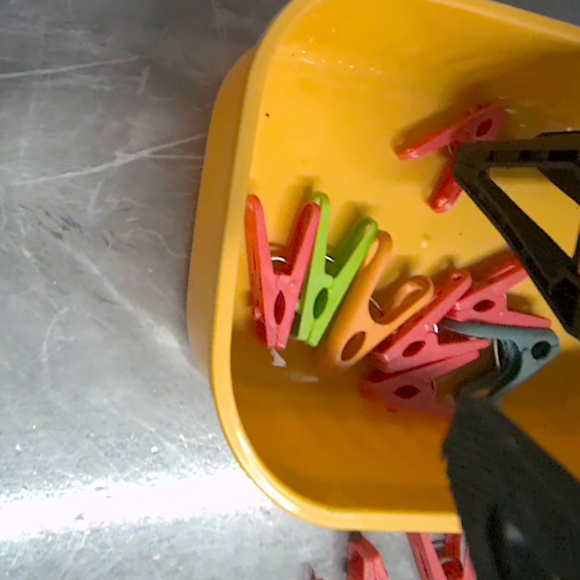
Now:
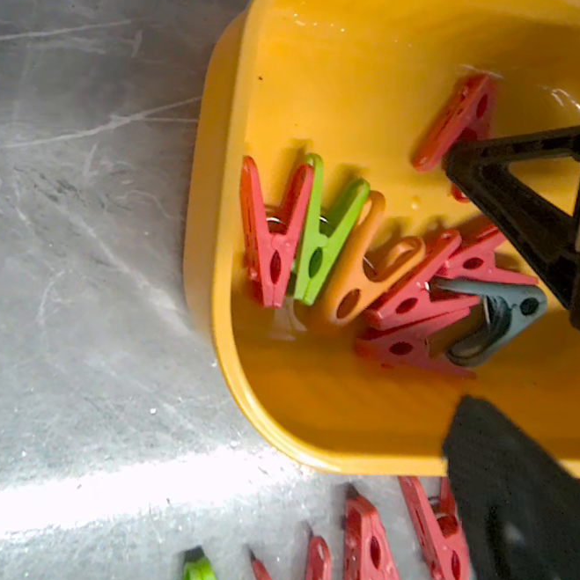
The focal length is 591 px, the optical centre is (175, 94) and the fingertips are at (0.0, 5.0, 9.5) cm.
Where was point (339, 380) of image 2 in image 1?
[342, 423]
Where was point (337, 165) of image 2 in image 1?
[344, 203]
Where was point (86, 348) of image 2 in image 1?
[89, 386]
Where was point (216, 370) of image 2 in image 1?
[214, 415]
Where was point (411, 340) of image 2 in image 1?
[417, 383]
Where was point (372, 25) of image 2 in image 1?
[382, 62]
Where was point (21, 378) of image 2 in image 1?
[23, 415]
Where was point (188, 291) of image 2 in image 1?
[191, 329]
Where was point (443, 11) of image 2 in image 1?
[455, 50]
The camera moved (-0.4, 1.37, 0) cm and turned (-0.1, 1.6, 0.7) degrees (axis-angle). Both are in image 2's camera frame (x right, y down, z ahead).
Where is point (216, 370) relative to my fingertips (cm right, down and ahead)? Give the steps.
In image 1: (214, 415)
Lens distortion: small, but non-square pixels can throw off triangulation
Depth by eye ≈ 23.6 cm
Right of the camera ≈ 1.7 cm
Down from the camera ≈ 10.4 cm
From the fingertips = (right, down, depth) − fingertips = (1.7, 10.4, 23.6) − (0.0, 5.0, 9.5) = (1.7, 5.4, 14.1) cm
Between the fingers? no
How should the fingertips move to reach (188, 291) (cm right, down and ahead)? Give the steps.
In image 1: (191, 329)
Lens distortion: small, but non-square pixels can throw off triangulation
Depth by eye ≈ 22.2 cm
Right of the camera ≈ 0.5 cm
Down from the camera ≈ 6.9 cm
From the fingertips = (right, down, depth) − fingertips = (0.5, 6.9, 22.2) − (0.0, 5.0, 9.5) = (0.5, 1.9, 12.7) cm
Between the fingers? no
